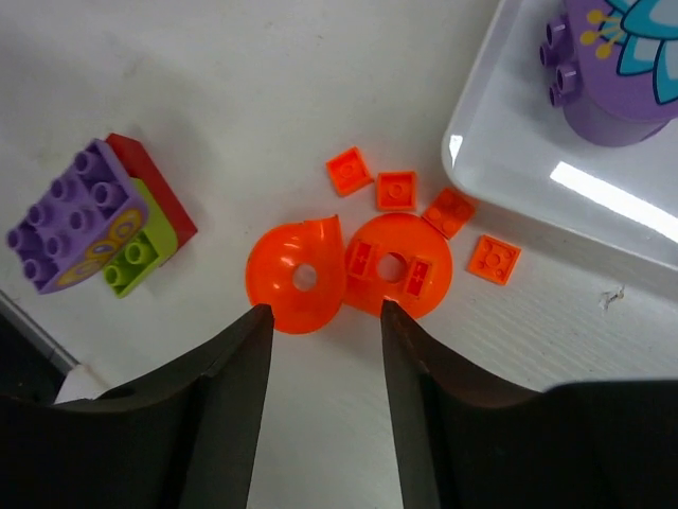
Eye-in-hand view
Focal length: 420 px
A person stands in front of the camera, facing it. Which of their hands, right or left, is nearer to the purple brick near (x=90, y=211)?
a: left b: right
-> b
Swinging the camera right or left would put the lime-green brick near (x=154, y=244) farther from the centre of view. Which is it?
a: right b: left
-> a
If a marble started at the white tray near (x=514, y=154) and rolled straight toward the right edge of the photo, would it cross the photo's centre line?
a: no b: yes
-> a
